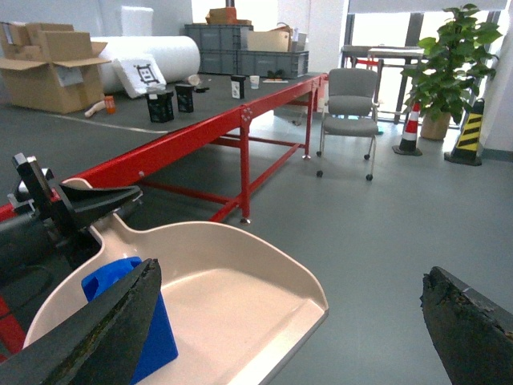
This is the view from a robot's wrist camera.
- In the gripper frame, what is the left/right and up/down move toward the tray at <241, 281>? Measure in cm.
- 3.2cm left / 16.8cm down
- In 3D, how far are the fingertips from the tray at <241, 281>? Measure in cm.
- approx 23.9cm
